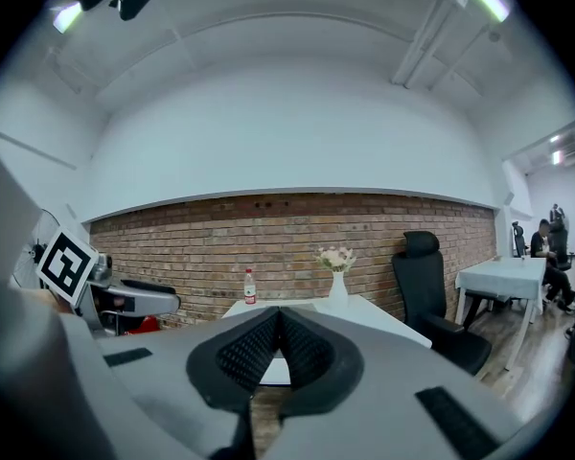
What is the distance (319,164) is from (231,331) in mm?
880

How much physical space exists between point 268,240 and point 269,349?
2.636ft

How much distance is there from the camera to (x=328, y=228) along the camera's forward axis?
0.889 metres

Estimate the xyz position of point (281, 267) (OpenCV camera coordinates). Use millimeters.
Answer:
(-37, 231, 862)

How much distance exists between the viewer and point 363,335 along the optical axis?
0.194ft

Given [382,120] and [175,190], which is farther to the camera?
[382,120]

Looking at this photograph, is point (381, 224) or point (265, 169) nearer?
point (265, 169)

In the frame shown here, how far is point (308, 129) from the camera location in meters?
0.821

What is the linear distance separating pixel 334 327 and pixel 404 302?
0.963m

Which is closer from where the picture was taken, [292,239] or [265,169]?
[265,169]

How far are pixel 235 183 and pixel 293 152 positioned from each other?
1.274 ft

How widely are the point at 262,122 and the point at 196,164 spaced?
50.7cm

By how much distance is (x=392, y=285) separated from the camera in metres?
0.842

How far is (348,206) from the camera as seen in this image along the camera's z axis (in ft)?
2.965

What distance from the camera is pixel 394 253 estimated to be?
0.866m

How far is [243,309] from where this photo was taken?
701mm

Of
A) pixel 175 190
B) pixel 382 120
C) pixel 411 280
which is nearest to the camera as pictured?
pixel 411 280

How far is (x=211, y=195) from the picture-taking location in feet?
2.625

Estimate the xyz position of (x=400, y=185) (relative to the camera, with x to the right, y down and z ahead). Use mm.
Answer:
(726, -288, 783)

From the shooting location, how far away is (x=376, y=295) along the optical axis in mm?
836

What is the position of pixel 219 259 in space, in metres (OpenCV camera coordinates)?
(-0.434, 0.188, 0.866)

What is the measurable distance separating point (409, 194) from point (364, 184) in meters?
0.400

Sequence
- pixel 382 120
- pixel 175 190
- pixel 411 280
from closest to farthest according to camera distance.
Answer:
pixel 411 280 < pixel 175 190 < pixel 382 120
